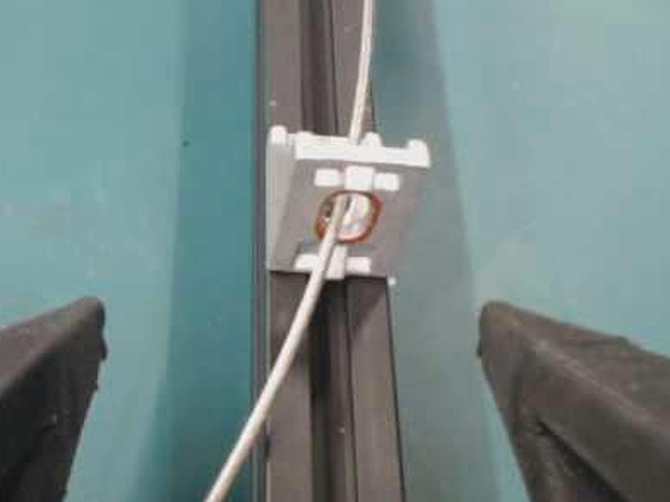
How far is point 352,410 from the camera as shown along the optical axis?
0.16 meters

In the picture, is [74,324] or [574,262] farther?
[574,262]

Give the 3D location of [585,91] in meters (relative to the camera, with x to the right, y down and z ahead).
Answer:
(0.059, -0.038, 0.269)

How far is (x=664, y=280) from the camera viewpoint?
0.24m

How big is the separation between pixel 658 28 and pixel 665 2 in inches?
0.45

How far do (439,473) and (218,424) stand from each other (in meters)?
0.04

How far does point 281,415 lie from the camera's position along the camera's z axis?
0.520 ft

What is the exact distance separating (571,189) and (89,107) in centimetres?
10.6

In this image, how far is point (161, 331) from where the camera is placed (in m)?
0.21

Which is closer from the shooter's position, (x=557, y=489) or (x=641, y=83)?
(x=557, y=489)

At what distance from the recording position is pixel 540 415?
0.422 ft

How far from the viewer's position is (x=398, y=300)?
22.1cm

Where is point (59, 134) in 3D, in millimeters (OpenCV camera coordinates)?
(-58, -24, 230)

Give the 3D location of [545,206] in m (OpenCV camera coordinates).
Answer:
(0.045, -0.010, 0.244)

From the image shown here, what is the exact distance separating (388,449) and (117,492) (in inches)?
2.10

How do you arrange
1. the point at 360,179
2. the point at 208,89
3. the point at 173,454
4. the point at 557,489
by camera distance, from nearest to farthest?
the point at 557,489 < the point at 360,179 < the point at 173,454 < the point at 208,89

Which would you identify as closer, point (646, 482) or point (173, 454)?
point (646, 482)

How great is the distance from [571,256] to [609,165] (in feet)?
0.10

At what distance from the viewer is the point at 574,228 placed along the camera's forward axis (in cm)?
24.1

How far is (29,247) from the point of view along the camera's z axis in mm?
212

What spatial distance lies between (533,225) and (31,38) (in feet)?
0.39

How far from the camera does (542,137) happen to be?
0.26 m

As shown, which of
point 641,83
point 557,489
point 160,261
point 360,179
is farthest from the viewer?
point 641,83
